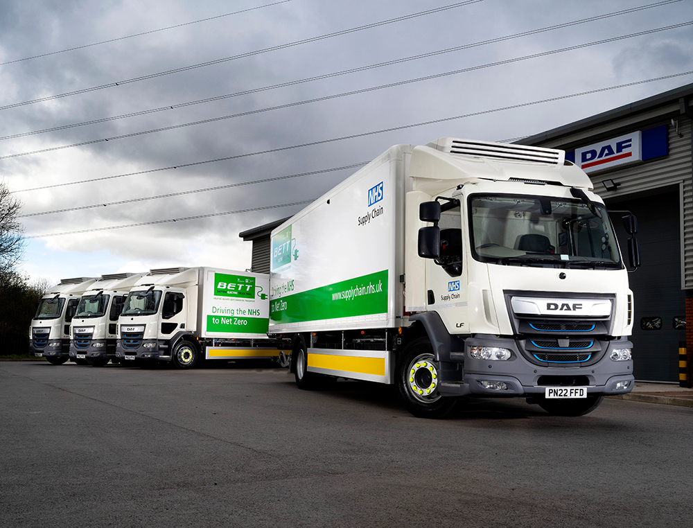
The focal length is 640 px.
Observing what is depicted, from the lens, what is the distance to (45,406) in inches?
382

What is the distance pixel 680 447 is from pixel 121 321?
20.8 metres

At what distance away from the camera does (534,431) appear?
7.81m

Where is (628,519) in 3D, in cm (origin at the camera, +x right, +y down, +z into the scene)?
(173, 157, 396)

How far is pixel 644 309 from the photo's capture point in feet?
54.8

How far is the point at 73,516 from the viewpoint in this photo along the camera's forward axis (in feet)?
12.7

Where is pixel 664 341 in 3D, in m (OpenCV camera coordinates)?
(7.98, 1.94, 16.16)

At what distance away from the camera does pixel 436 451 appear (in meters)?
6.21

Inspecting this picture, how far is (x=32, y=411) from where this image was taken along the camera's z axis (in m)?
9.05

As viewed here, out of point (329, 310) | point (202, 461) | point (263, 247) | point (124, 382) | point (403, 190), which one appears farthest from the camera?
point (263, 247)

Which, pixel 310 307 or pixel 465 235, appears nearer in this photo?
pixel 465 235

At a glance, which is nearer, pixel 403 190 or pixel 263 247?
pixel 403 190

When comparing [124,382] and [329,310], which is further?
[124,382]

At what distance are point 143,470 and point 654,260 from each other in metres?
14.9

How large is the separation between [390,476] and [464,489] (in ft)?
2.15

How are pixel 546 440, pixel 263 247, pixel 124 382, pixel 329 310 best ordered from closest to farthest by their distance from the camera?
pixel 546 440 < pixel 329 310 < pixel 124 382 < pixel 263 247

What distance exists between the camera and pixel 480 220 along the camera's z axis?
825 cm

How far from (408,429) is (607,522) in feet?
13.0

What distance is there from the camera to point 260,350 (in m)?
24.2

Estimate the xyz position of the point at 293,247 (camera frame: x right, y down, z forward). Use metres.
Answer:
(-1.22, -0.39, 14.79)

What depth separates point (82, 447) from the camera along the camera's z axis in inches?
243

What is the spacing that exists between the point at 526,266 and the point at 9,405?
7.90 meters

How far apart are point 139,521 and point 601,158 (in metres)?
16.0
